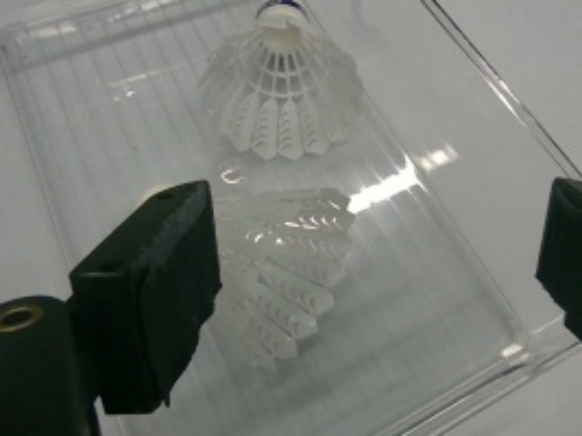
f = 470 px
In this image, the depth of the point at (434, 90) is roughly 24 cm.
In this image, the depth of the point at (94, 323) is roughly 7 cm.
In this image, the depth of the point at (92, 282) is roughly 7 cm.
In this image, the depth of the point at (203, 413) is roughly 17 cm.
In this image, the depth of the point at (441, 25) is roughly 26 cm.
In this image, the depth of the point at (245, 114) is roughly 22 cm.
